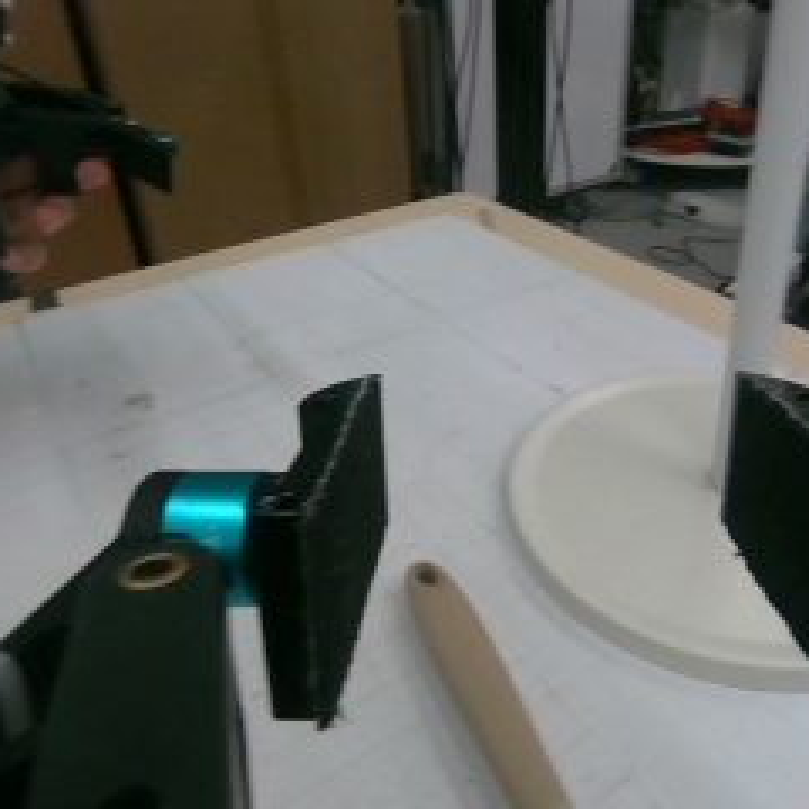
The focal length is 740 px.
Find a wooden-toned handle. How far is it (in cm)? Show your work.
Location: (453, 632)
Opposite edges: (455, 702), (506, 677)
Apparent span = √((506 − 455)² + (702 − 677)²) = 57 px
True span ≈ 2.0 cm
Distance from the camera = focal length × true span / apparent span = 740 × 2.0 / 57 = 26.0 cm
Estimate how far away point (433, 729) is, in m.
0.252
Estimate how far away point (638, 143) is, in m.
2.828
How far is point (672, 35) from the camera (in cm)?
289.0
